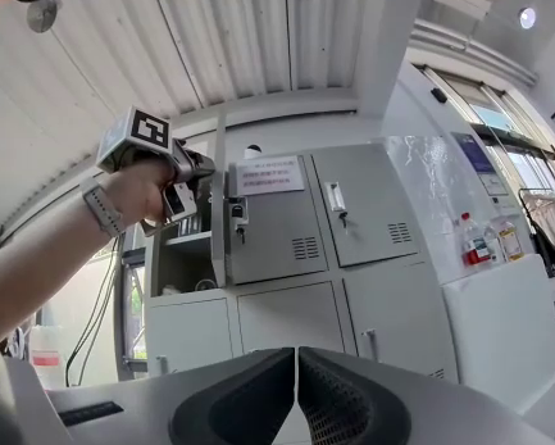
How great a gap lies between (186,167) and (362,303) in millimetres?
479

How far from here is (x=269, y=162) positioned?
0.671 metres

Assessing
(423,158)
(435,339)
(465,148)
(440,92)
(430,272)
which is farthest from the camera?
(440,92)

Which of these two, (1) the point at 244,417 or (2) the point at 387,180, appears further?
(2) the point at 387,180

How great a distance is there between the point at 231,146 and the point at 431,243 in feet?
4.556

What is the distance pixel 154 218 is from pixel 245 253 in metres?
0.304

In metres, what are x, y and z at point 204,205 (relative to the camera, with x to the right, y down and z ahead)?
(-0.304, -0.073, 0.802)

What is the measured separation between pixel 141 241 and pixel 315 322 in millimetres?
1701

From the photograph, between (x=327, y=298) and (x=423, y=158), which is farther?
(x=423, y=158)

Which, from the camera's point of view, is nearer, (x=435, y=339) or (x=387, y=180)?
(x=435, y=339)

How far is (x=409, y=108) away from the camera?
4.814 feet

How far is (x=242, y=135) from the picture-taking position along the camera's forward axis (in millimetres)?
1471

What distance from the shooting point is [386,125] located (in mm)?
1382

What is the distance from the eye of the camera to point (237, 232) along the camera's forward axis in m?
0.541

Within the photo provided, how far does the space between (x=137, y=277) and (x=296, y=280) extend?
156.5 centimetres

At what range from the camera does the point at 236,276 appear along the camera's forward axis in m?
0.503

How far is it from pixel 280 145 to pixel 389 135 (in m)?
0.846

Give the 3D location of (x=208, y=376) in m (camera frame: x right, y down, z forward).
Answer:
(-0.031, 0.062, 0.064)

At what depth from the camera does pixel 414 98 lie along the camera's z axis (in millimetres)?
1543

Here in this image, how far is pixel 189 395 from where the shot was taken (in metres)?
0.050

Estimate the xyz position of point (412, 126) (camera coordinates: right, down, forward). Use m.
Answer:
(1.100, -0.857, 1.356)

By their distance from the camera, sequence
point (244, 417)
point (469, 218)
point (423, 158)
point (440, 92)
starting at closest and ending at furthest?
1. point (244, 417)
2. point (469, 218)
3. point (423, 158)
4. point (440, 92)

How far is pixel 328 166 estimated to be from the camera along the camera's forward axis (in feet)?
2.122
